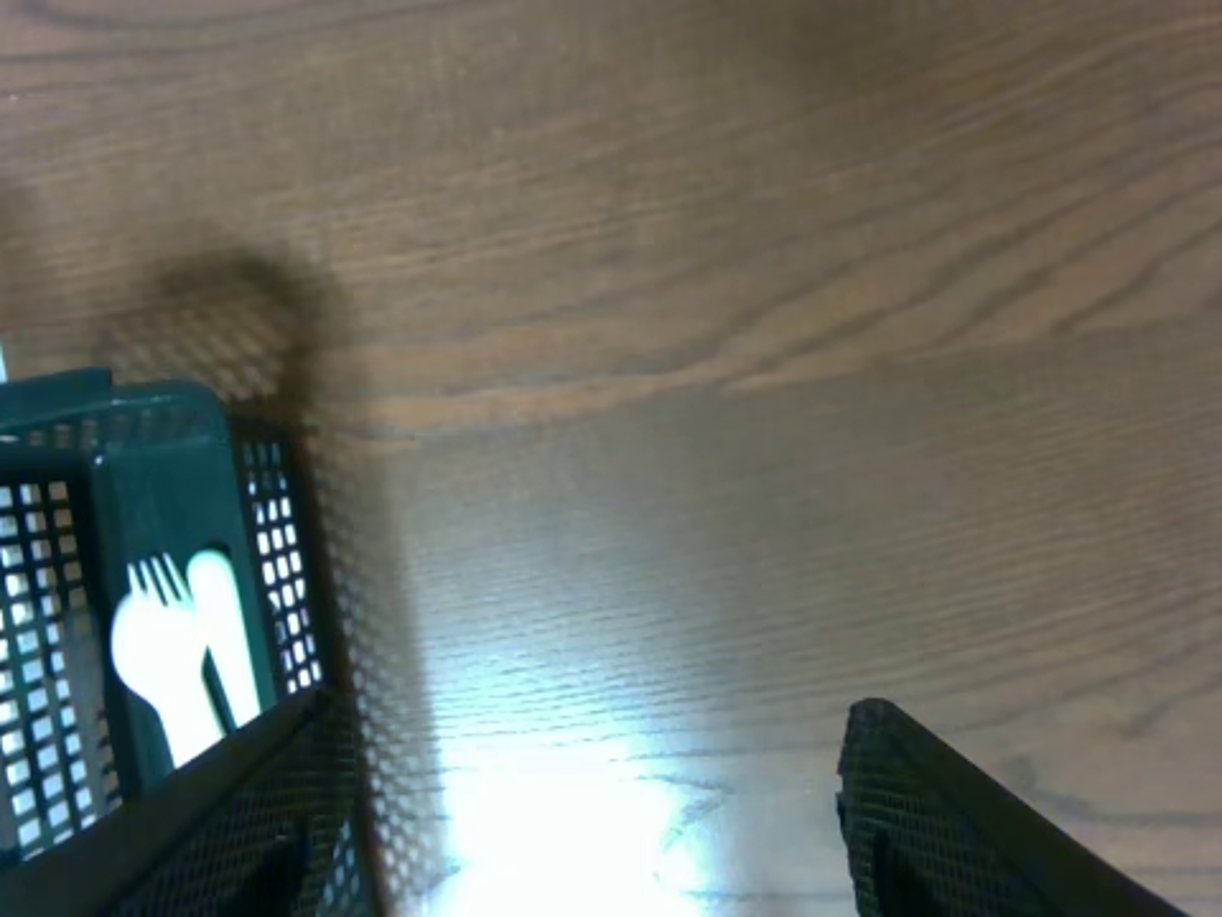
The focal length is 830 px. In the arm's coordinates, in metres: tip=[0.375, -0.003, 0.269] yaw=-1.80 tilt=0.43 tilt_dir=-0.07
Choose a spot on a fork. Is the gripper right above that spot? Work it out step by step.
Fork: at (159, 648)
Spot straight below the gripper: (639, 532)
Error right in the picture ≈ -0.221 m
Error up in the picture ≈ -0.056 m
Picture right, in the arm's axes = (cos(yaw), sin(yaw)) = (cos(-1.80), sin(-1.80)) = (-0.227, -0.974)
Picture up, in the arm's axes = (-sin(yaw), cos(yaw)) = (0.974, -0.227)
Move = error right * picture right + error up * picture up = -0.221 * (-0.227, -0.974) + (-0.056) * (0.974, -0.227) = (-0.004, 0.228) m
New position = tip + move = (0.375, -0.003) + (-0.004, 0.228) = (0.371, 0.225) m
Length of the move = sqrt((-0.004)^2 + 0.228^2) = 0.228 m
Lined up (within 0.02 m)? 0.228 >= 0.02, so no
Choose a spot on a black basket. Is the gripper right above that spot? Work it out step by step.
Black basket: at (92, 475)
Spot straight below the gripper: (639, 532)
Error right in the picture ≈ -0.256 m
Error up in the picture ≈ 0.024 m
Picture right, in the arm's axes = (cos(yaw), sin(yaw)) = (cos(-1.80), sin(-1.80)) = (-0.227, -0.974)
Picture up, in the arm's axes = (-sin(yaw), cos(yaw)) = (0.974, -0.227)
Move = error right * picture right + error up * picture up = -0.256 * (-0.227, -0.974) + 0.024 * (0.974, -0.227) = (0.081, 0.244) m
New position = tip + move = (0.375, -0.003) + (0.081, 0.244) = (0.456, 0.241) m
Length of the move = sqrt(0.081^2 + 0.244^2) = 0.257 m
Lined up (within 0.02 m)? 0.257 >= 0.02, so no
